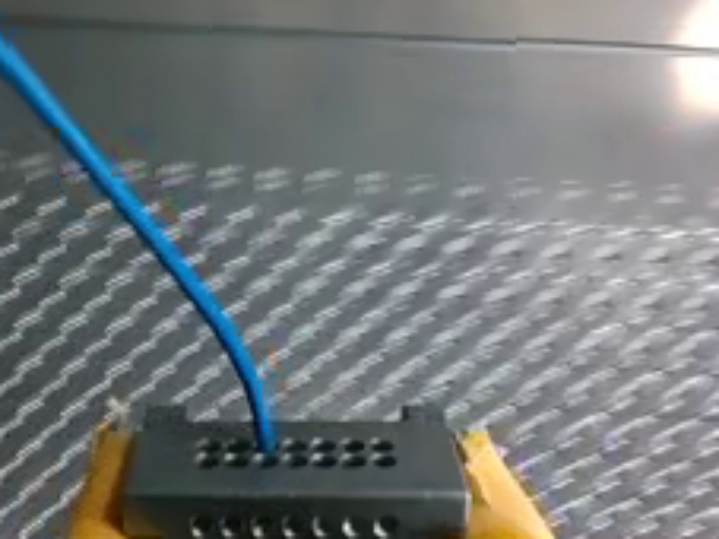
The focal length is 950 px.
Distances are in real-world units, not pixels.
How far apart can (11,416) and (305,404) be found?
13.3 cm

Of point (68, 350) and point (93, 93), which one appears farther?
point (68, 350)

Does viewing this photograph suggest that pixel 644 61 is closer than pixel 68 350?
Yes

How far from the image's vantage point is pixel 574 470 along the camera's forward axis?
42.7 cm

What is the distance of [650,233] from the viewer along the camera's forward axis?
1.313ft

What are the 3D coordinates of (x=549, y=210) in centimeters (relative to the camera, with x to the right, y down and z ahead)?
(7.7, -2.3, 39.7)

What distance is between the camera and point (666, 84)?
1.262 feet

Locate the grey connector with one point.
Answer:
[296,464]

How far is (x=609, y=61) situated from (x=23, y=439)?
29.4 centimetres

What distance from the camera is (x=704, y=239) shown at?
40.1 centimetres

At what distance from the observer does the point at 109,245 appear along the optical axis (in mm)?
397

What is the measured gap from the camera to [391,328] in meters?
0.408

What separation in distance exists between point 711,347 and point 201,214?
0.220 meters

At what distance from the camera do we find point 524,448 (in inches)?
16.68

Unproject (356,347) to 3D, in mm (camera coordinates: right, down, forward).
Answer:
(-1, 33, 410)

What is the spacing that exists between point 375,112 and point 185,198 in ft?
0.278

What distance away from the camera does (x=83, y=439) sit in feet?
1.374

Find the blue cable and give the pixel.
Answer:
[80, 150]

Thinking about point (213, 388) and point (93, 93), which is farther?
point (213, 388)
